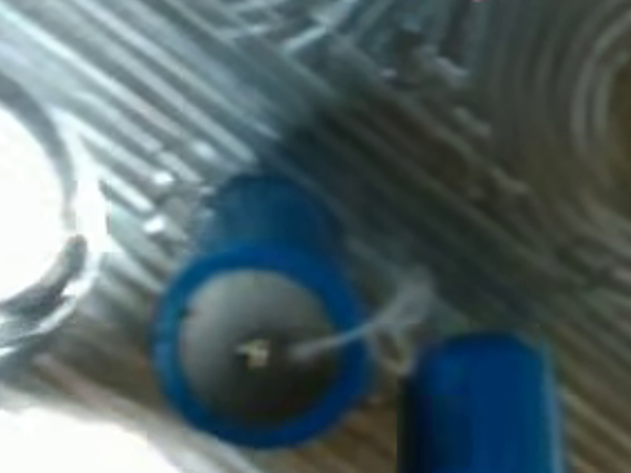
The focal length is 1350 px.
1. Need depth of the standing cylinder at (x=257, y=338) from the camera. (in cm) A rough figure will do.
About 12 centimeters from the camera.
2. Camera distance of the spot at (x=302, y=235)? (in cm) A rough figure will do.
Around 13 centimeters.
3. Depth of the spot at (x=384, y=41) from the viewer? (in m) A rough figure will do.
Estimated at 0.16 meters.
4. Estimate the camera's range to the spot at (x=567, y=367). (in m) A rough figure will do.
0.17 meters, roughly.
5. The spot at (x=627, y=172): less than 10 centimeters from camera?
no
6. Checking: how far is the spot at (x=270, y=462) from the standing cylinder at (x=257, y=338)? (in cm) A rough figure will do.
About 5 centimeters apart.
